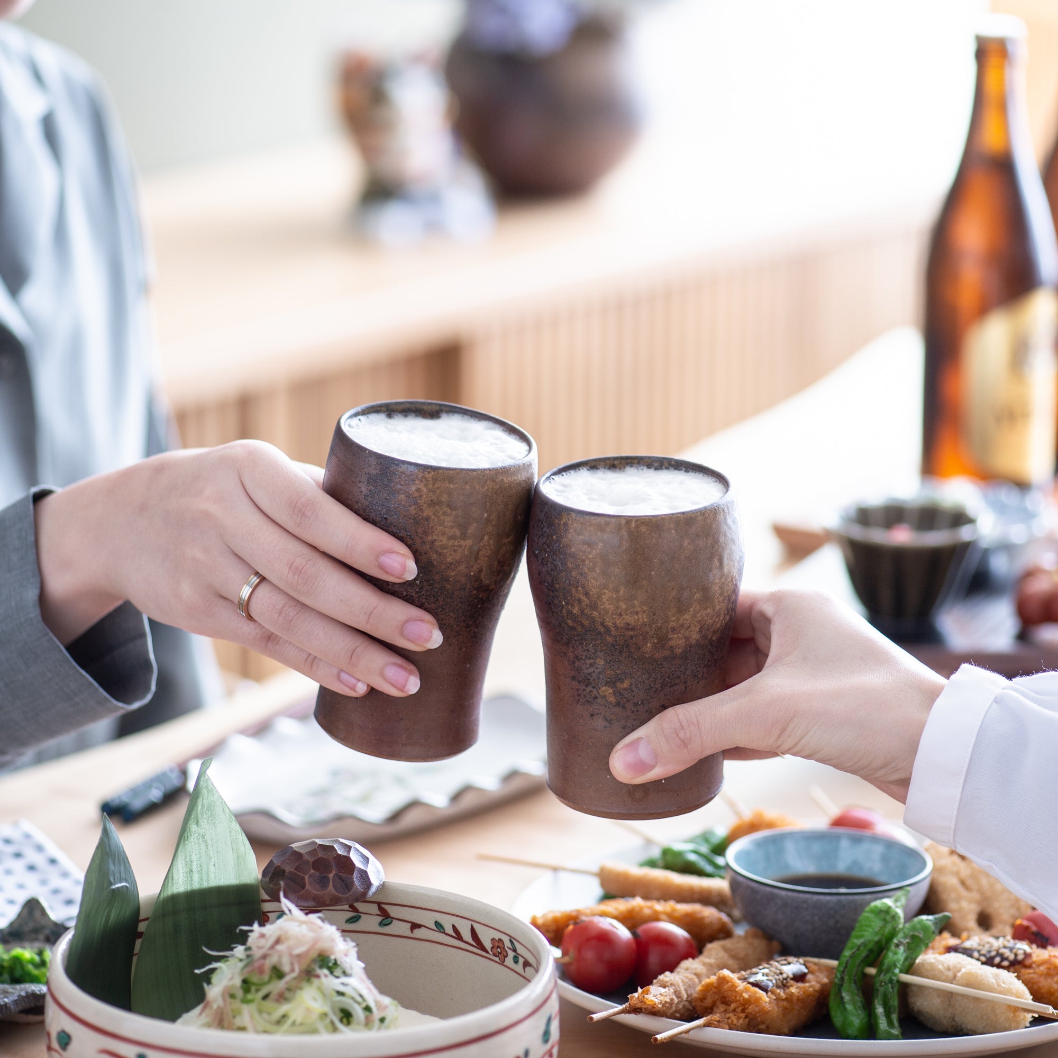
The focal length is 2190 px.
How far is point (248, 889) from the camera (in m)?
0.79
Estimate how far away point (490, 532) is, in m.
0.81
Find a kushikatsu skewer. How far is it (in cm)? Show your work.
Pixel: (640, 880)
Edge pixels: (477, 855), (733, 901)
Apparent size = sqrt((733 - 477)^2 + (901 - 855)^2) = 260 px
True size ≈ 11.2 cm
Depth = focal length * true size / apparent size = 2190 * 11.2 / 260 = 94.3 cm
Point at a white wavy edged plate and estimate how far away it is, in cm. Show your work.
Pixel: (371, 787)
Edge pixels: (190, 784), (543, 762)
Apparent size = sqrt((543 - 190)^2 + (784 - 762)^2) = 354 px
True size ≈ 17.4 cm
Depth = focal length * true size / apparent size = 2190 * 17.4 / 354 = 107.6 cm
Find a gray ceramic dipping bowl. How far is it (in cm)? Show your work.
Pixel: (815, 904)
Edge pixels: (731, 892), (932, 870)
Apparent size = sqrt((932 - 731)^2 + (892 - 870)^2) = 202 px
True size ≈ 8.3 cm
Depth = focal length * true size / apparent size = 2190 * 8.3 / 202 = 90.0 cm
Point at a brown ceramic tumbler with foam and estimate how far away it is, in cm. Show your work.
Pixel: (452, 552)
Edge pixels: (420, 758), (442, 403)
Apparent size = sqrt((442 - 420)^2 + (758 - 403)^2) = 356 px
True size ≈ 13.3 cm
Depth = focal length * true size / apparent size = 2190 * 13.3 / 356 = 81.8 cm
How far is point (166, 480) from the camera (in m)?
0.90
